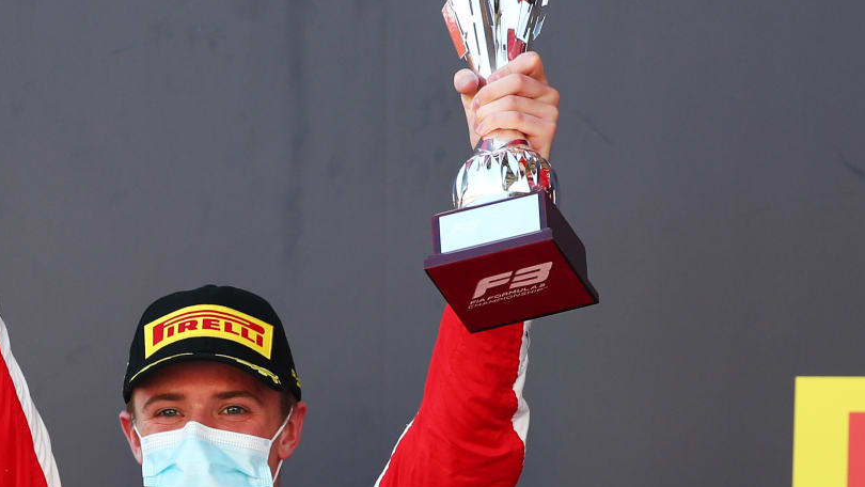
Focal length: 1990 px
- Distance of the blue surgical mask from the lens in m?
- Roughly 2.05 metres.
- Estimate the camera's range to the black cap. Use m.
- 2.08 metres, roughly.
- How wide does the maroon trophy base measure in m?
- Roughly 0.12 metres.
